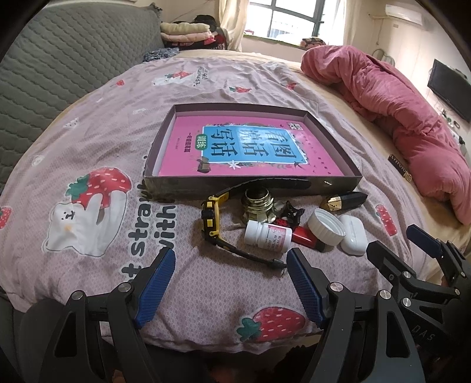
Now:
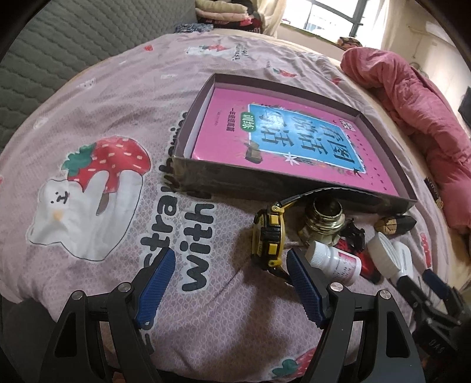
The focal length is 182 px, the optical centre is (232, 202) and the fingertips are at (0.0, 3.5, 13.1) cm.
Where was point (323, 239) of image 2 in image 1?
[258, 218]
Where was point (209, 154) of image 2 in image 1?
[171, 171]
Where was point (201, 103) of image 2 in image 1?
[164, 133]
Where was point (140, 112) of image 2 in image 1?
[119, 146]
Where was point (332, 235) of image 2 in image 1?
[265, 214]
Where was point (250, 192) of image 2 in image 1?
[203, 194]
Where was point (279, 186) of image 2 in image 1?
[223, 186]
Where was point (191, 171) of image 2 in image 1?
[157, 185]
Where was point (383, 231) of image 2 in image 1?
[327, 207]
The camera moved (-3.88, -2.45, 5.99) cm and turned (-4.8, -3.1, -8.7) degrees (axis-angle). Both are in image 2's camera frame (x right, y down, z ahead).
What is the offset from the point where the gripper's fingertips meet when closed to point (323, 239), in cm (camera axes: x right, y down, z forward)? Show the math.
In image 1: (258, 218)
Lens distortion: too large to triangulate
Depth by eye: about 13.8 cm
Right of the camera: about 7.7 cm
Down from the camera: about 3.1 cm
From the fingertips = (right, down, depth) - fingertips = (7.7, 3.1, 13.8) - (0.0, 3.5, 13.1) = (7.7, -0.4, 0.7) cm
Between the fingers? no
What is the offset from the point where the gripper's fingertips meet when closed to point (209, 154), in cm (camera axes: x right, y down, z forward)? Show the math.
In image 1: (171, 171)
Lens distortion: too large to triangulate
Depth by eye: about 17.6 cm
Right of the camera: about -2.3 cm
Down from the camera: about -4.8 cm
From the fingertips = (right, down, depth) - fingertips = (-2.3, -4.8, 17.6) - (0.0, 3.5, 13.1) = (-2.3, -8.3, 4.5) cm
Between the fingers? no
